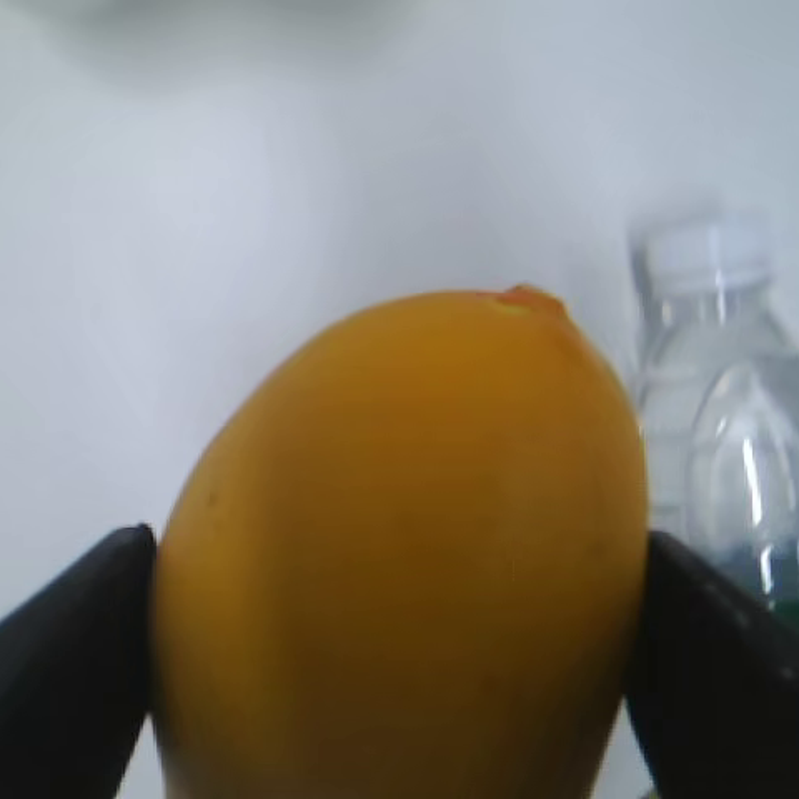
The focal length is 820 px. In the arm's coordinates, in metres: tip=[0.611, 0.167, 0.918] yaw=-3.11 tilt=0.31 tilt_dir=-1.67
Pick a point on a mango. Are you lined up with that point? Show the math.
Mango: at (403, 550)
Going straight down, the gripper lands at: (385, 586)
Error right in the picture ≈ -0.001 m
Error up in the picture ≈ 0.015 m
Picture right, in the arm's axes = (cos(yaw), sin(yaw)) = (cos(-3.11), sin(-3.11)) = (-1.000, -0.032)
Picture up, in the arm's axes = (-sin(yaw), cos(yaw)) = (0.032, -1.000)
Move = error right × picture right + error up × picture up = -0.001 × (-1.000, -0.032) + 0.015 × (0.032, -1.000) = (0.001, -0.015) m
New position = tip + move = (0.611, 0.167) + (0.001, -0.015) = (0.612, 0.152) m
Length of the move = √(0.001² + (-0.015)²) = 0.015 m
Lined up (within 0.02 m)? 0.015 < 0.02, so yes
